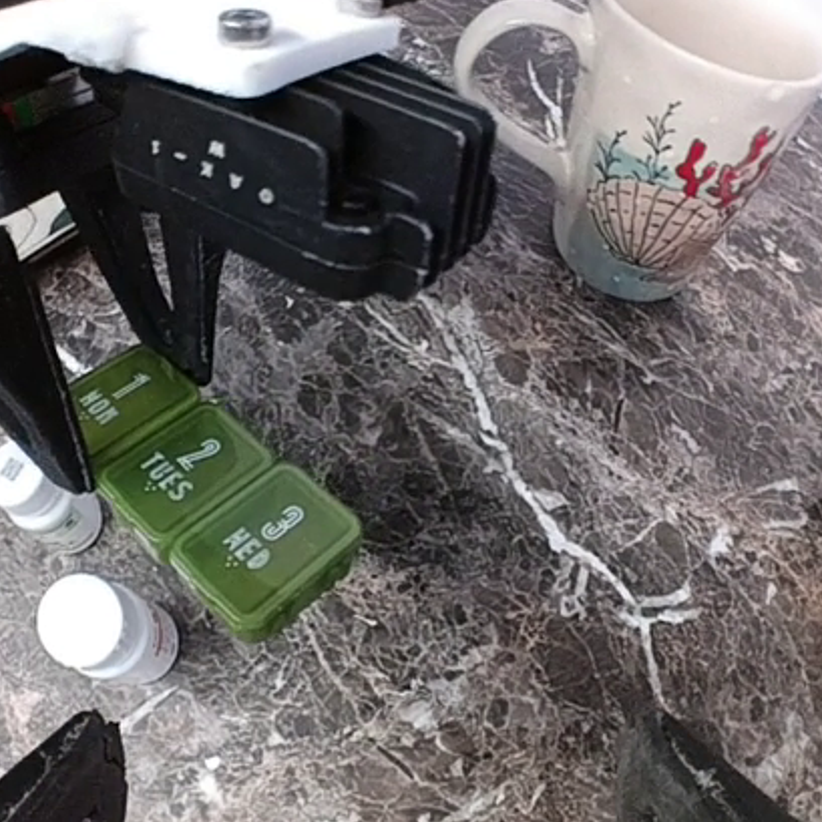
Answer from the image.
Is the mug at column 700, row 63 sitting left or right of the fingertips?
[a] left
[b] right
[b] right
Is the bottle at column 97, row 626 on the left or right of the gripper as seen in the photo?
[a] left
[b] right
[a] left
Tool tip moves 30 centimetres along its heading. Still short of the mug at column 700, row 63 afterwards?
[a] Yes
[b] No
[b] No
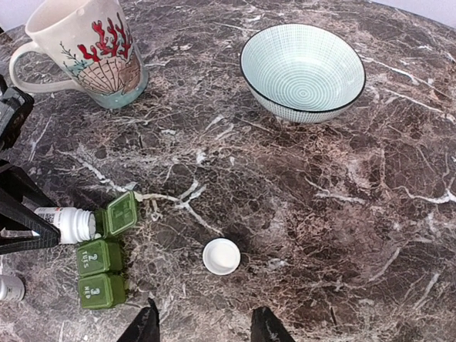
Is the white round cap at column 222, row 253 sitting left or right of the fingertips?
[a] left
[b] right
[b] right
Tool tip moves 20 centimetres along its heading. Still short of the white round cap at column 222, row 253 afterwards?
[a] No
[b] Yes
[a] No
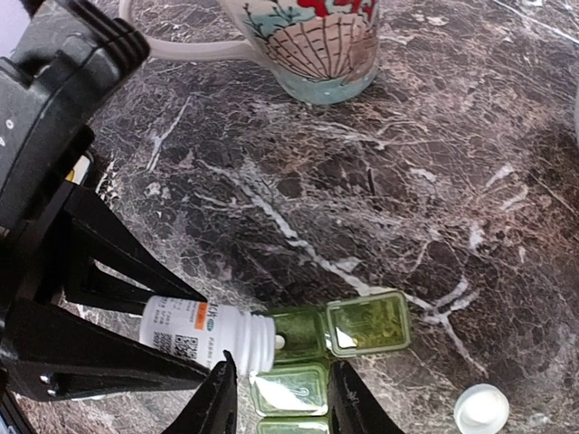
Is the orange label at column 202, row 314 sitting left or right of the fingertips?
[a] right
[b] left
[b] left
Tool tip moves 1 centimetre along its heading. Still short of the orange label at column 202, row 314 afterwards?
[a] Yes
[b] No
[a] Yes
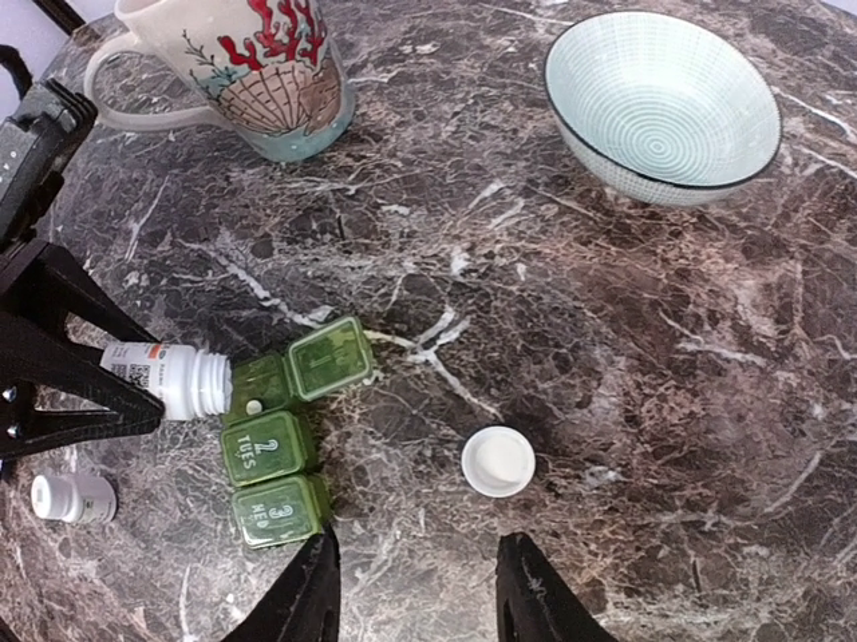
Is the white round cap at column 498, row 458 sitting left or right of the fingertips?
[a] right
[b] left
[a] right
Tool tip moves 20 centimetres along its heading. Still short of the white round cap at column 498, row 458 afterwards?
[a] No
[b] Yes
[a] No
